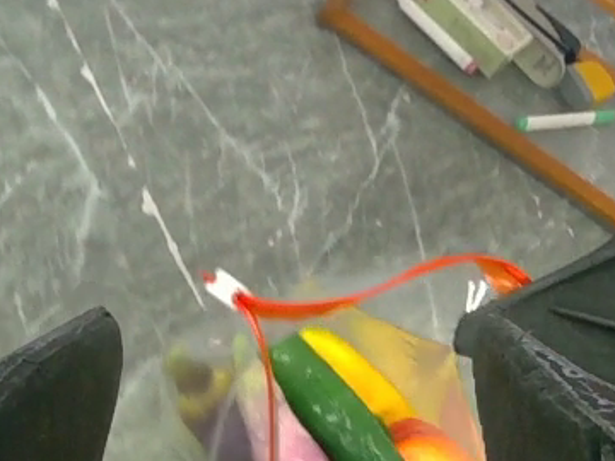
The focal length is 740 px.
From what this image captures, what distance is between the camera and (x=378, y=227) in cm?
58.6

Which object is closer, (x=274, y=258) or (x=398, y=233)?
(x=274, y=258)

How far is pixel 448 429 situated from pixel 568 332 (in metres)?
0.146

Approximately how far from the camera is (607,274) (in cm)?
25.7

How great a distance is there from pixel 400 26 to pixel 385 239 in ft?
0.754

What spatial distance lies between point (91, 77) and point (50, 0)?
0.262 ft

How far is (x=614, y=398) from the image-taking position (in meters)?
0.097

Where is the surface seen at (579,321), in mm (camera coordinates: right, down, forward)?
(95, 32, 255)

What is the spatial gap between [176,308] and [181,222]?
0.218 ft

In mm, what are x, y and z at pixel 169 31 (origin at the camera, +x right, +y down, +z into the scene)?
(-113, -165, 613)

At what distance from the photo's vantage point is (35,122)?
1.749ft

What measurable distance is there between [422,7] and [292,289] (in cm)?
31.2

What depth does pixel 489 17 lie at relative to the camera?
2.198 feet

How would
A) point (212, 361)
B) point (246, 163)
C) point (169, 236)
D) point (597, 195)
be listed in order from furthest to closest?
1. point (597, 195)
2. point (246, 163)
3. point (169, 236)
4. point (212, 361)

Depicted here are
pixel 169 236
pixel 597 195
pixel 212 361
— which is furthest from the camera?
pixel 597 195

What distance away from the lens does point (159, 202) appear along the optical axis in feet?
1.753

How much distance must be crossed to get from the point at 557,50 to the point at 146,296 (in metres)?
0.454

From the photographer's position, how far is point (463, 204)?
0.627 meters

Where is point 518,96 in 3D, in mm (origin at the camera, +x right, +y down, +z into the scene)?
(202, -128, 699)

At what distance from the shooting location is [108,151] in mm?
541

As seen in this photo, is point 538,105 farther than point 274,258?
Yes

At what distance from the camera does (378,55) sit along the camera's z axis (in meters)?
0.657

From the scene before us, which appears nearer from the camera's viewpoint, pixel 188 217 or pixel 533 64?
pixel 188 217
